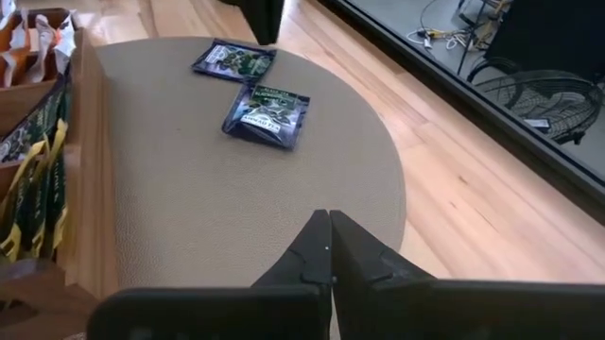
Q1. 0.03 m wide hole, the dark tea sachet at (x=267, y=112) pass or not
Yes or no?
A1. no

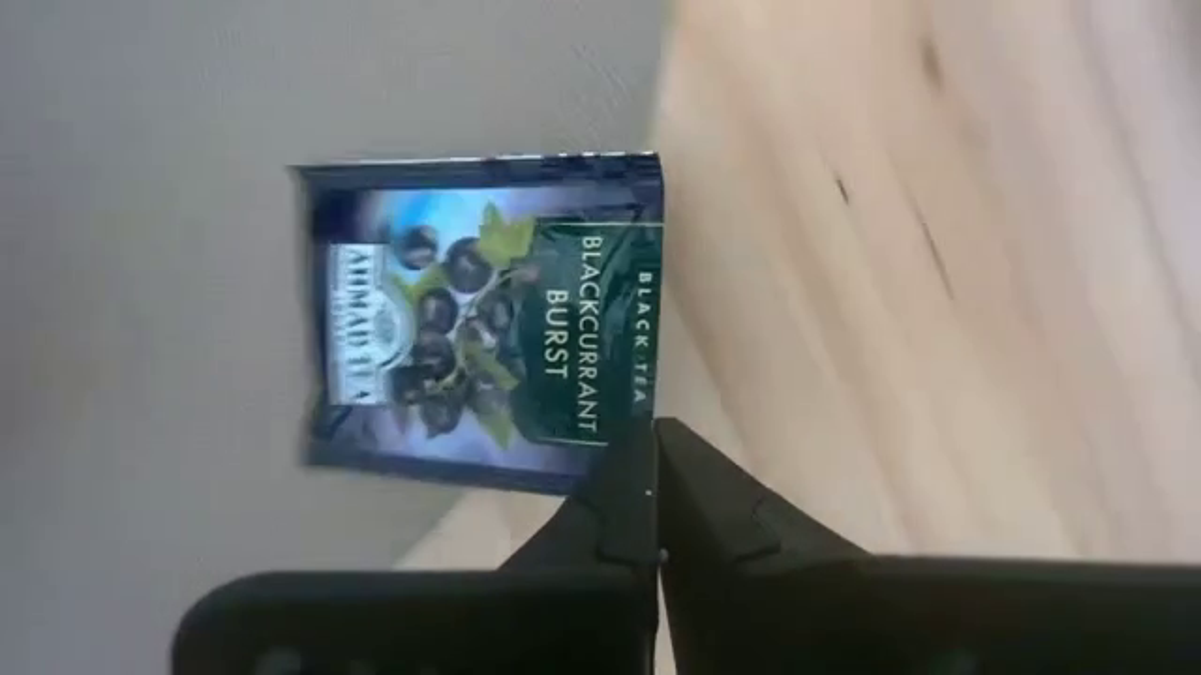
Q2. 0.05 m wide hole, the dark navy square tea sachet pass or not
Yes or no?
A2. no

